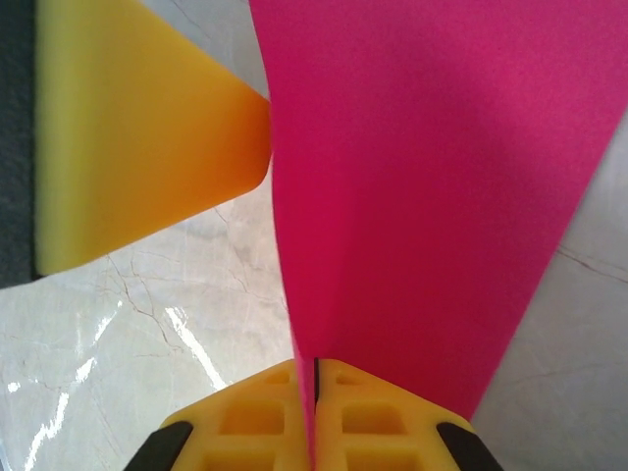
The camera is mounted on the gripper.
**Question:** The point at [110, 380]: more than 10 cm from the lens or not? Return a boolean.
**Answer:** True

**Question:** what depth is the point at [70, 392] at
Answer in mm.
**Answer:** 175 mm

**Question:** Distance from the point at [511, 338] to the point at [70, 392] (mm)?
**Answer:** 187 mm

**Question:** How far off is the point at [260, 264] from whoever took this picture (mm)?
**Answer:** 115 mm

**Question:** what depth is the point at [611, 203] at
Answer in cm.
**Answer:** 6.9 cm

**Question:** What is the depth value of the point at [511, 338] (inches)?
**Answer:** 3.1 in

